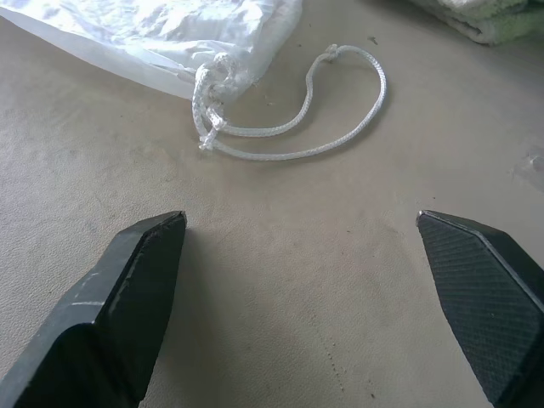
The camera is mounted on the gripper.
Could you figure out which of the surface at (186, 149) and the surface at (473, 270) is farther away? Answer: The surface at (186, 149) is more distant.
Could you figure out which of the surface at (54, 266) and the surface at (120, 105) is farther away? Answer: The surface at (120, 105) is more distant.
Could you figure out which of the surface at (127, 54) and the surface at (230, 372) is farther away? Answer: The surface at (127, 54) is more distant.
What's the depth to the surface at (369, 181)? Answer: Its depth is about 12.9 centimetres.
